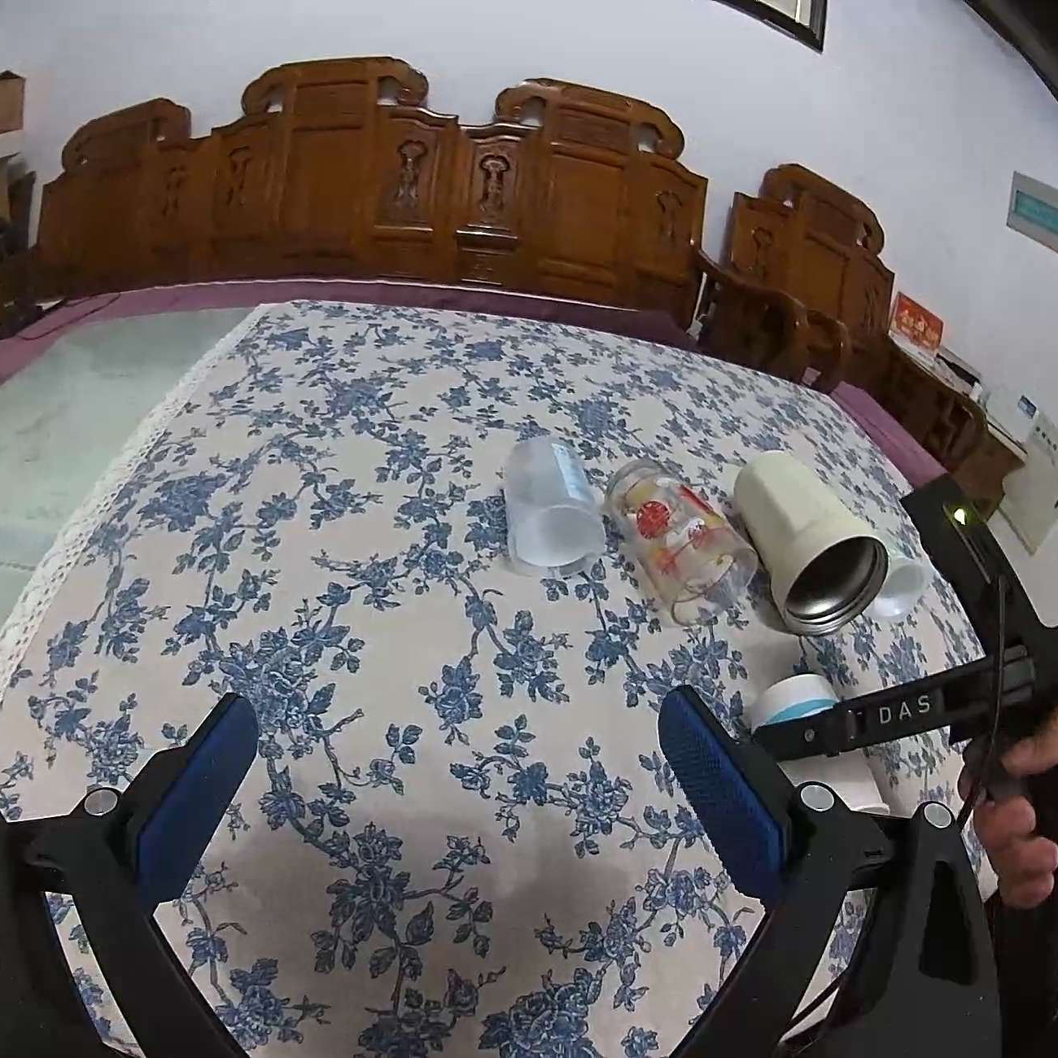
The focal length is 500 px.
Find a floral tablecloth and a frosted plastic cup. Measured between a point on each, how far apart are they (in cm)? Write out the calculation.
Floral tablecloth: pixel (378, 650), depth ≈ 25.7 cm
Frosted plastic cup: pixel (551, 509), depth ≈ 27.4 cm
Difference across the image ≈ 12.0 cm
Depth difference = 27.4 − 25.7 = 1.7 cm
Distance = √(difference across the image² + depth difference²) = √(12.0² + 1.7²) = 12.1 cm
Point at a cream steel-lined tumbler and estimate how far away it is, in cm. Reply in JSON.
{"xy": [814, 542], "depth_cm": 25.6}
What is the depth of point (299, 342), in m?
0.527
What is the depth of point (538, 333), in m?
0.629
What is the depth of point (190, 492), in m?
0.326
